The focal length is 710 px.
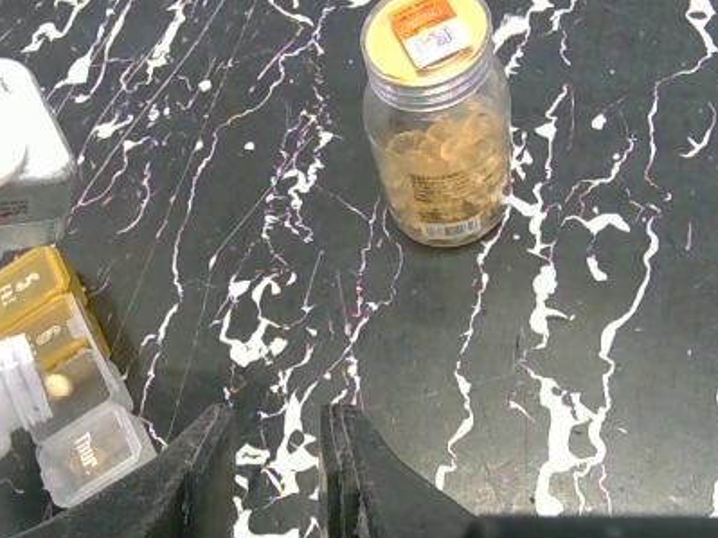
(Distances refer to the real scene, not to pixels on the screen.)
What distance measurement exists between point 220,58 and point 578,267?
0.208m

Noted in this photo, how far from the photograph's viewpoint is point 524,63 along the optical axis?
32.9 centimetres

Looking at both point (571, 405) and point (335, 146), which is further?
point (335, 146)

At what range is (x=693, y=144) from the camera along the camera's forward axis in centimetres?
29.5

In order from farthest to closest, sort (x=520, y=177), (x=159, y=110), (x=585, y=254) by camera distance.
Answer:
(x=159, y=110) > (x=520, y=177) > (x=585, y=254)

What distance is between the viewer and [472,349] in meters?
0.275

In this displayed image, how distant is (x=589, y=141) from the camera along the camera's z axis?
1.000ft

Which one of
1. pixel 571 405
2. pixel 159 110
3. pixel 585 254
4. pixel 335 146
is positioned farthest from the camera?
pixel 159 110

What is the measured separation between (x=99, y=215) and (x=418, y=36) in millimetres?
192

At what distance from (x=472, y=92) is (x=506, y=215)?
0.083m

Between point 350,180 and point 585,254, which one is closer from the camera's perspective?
point 585,254

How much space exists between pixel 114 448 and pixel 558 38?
25.9cm

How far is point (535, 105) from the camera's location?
0.318 meters

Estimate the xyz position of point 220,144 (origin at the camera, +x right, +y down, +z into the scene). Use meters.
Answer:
(-0.067, -0.059, 0.344)

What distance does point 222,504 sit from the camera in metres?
0.124

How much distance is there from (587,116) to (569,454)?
0.144 meters

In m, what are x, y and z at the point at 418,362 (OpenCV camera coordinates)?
(0.023, 0.037, 0.277)

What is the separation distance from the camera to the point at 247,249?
12.42 inches

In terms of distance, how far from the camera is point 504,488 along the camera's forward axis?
25.0cm

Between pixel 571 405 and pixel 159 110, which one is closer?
pixel 571 405

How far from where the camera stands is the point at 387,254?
0.300 meters

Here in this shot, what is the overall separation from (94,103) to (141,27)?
5.1 centimetres

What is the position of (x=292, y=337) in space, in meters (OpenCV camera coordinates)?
(-0.028, 0.029, 0.292)
